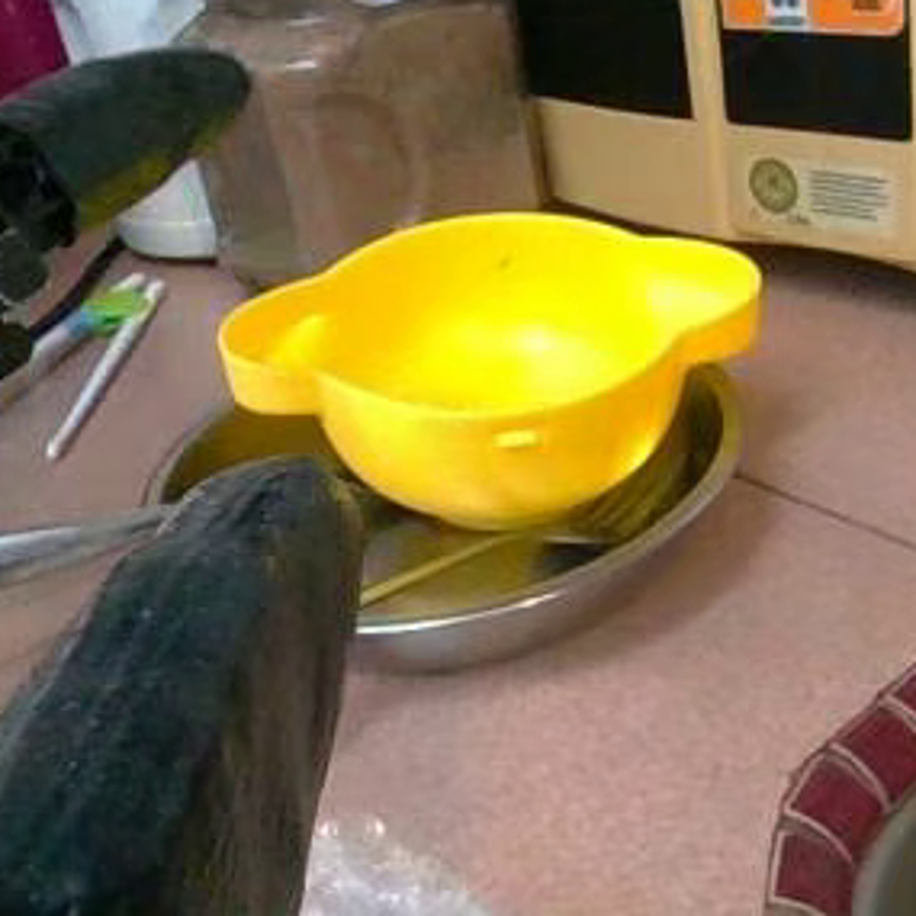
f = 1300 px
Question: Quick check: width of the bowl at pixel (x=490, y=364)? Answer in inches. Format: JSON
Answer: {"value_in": 4.7}

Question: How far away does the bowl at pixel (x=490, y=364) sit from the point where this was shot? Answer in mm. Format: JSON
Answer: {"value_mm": 388}

